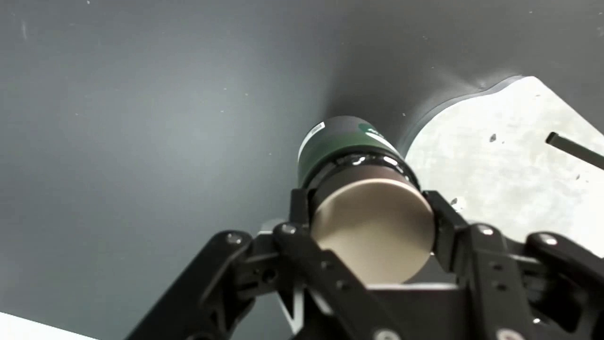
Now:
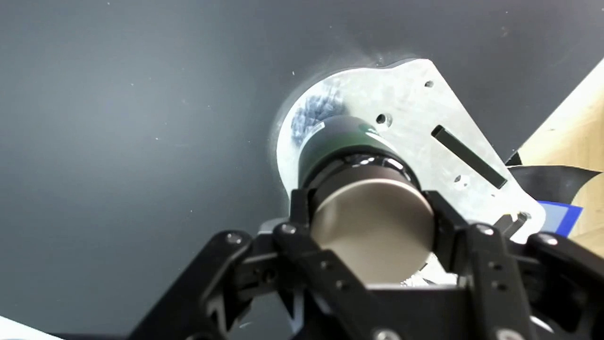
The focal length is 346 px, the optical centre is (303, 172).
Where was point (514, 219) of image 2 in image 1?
out of view
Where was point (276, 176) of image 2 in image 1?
hidden
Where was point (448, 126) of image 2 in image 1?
[561, 131]
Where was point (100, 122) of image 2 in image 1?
[247, 188]
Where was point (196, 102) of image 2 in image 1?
hidden
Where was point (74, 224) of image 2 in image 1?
hidden
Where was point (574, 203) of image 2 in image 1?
out of view
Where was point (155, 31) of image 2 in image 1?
[284, 106]
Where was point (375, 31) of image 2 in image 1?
[472, 61]
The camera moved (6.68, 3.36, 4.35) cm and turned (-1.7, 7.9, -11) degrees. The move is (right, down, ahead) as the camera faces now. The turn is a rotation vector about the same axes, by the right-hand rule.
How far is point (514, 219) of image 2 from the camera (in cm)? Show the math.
In image 1: out of view, so can't triangulate
Estimated depth: about 34.1 cm
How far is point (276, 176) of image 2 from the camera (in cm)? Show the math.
In image 1: hidden, so can't triangulate
Estimated depth: about 32.7 cm
